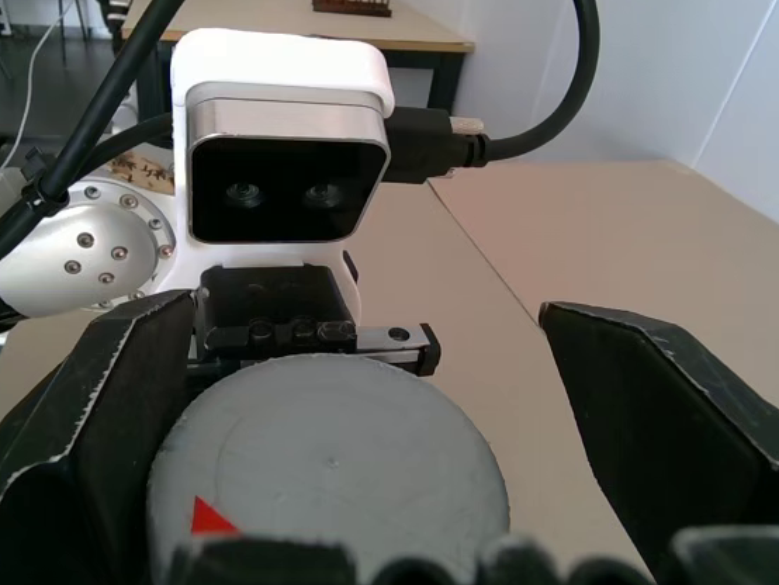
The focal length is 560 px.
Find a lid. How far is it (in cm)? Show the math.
Location: (328, 477)
Edges: (152, 468), (498, 468)
Size in pixels = 498 - 152 = 346 px
Real size: about 4.9 cm
Distance = focal length * real size / size in pixels = 560 * 4.9 / 346 = 7.9 cm
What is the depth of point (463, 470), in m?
0.080
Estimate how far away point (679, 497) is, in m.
0.067
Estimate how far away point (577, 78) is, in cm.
14.1
